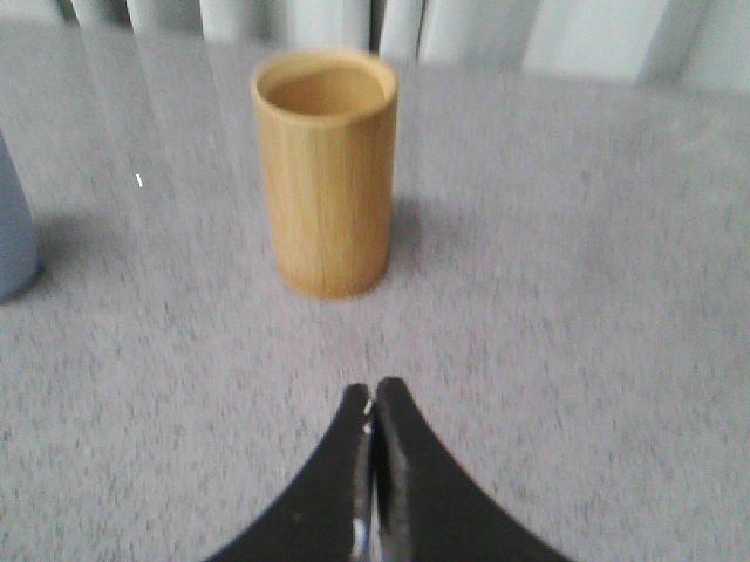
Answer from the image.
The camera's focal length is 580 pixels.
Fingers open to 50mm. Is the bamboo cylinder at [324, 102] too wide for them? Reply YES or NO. YES
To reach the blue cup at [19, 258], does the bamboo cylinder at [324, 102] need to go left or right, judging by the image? left
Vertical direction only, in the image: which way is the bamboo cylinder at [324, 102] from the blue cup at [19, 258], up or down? up
